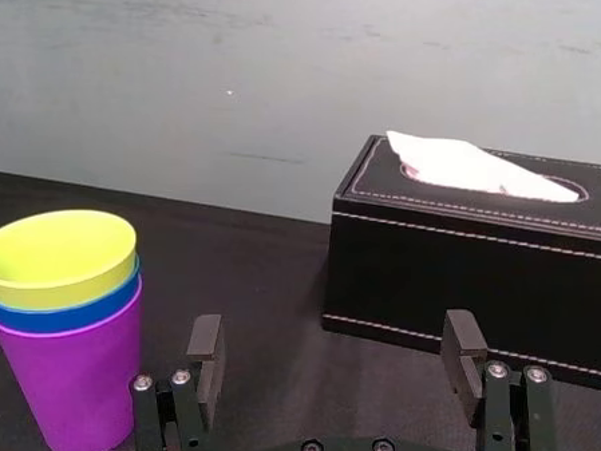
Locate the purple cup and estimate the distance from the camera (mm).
(x=72, y=376), 217 millimetres
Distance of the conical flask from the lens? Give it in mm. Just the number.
conical flask not found
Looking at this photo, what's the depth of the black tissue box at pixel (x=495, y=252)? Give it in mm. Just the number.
284
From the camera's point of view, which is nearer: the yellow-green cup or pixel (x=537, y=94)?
yellow-green cup
